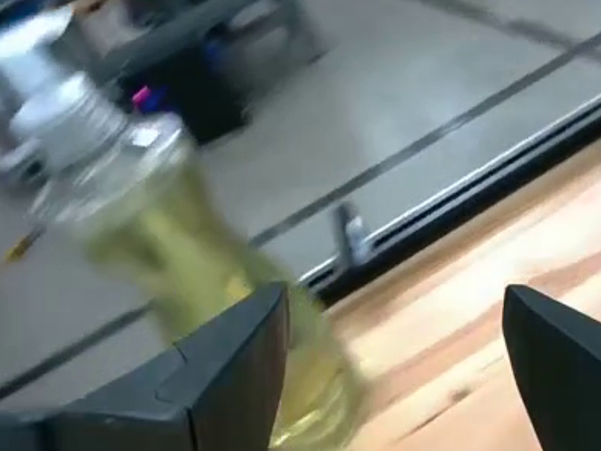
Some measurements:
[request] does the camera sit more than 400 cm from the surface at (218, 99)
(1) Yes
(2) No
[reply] 2
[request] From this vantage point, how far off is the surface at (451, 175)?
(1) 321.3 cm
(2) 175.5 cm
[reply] 2
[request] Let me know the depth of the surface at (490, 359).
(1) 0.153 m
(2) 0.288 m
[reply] 2
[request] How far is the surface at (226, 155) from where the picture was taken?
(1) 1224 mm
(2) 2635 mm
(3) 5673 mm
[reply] 2
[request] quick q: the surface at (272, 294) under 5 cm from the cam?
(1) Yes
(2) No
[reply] 2
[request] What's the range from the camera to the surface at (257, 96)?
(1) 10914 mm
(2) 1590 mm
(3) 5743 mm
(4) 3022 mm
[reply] 4
